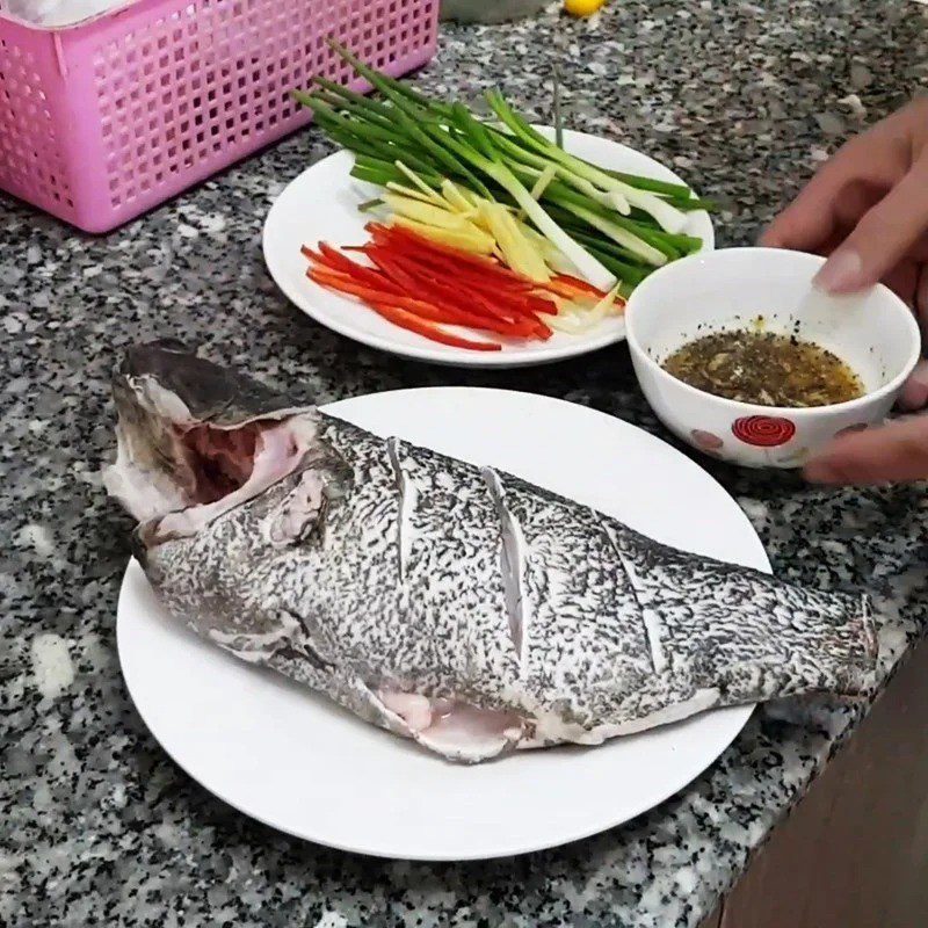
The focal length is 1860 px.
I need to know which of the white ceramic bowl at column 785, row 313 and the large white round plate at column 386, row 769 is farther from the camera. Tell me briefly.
The white ceramic bowl, by depth.

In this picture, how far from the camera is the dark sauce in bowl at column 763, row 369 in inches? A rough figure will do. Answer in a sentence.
It's roughly 31 in from the lens.

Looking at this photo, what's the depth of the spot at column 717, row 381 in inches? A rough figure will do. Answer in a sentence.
It's 30 in away.

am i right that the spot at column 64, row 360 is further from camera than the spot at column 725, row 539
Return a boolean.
true

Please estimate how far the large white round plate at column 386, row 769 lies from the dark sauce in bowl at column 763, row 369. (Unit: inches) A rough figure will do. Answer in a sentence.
It's about 10 in.

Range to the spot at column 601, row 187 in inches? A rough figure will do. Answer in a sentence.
It's about 34 in away.

